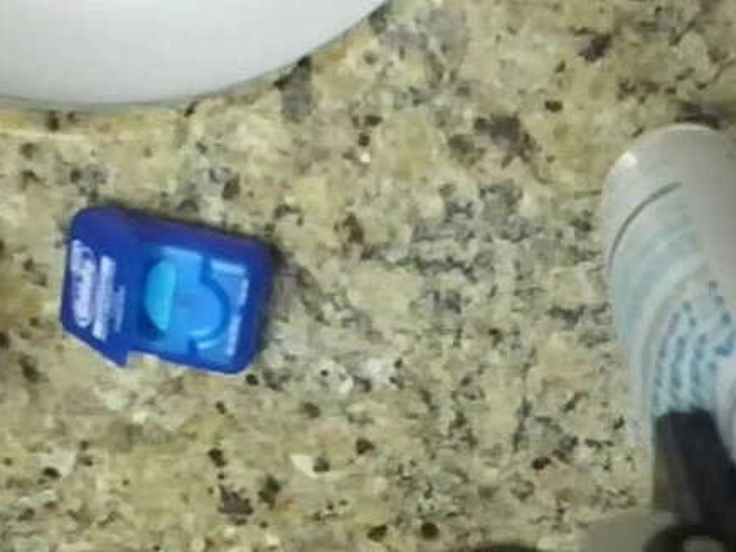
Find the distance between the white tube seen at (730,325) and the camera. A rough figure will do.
Depth: 16 cm.
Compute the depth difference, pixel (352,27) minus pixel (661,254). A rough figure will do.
By about 17 cm.
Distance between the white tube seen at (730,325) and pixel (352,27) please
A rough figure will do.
Just about 22 cm.
